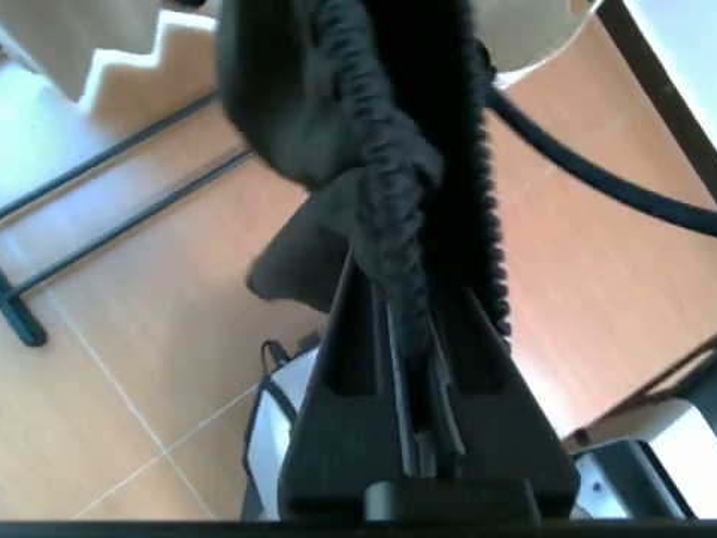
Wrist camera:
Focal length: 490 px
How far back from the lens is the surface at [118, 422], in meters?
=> about 1.101 meters
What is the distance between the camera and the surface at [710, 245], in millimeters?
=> about 1438 millimeters
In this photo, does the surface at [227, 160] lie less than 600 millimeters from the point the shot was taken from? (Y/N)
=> N
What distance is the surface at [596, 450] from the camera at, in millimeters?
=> about 370 millimeters
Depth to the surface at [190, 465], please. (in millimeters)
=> about 1120 millimeters
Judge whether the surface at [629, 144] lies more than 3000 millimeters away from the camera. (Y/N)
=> N
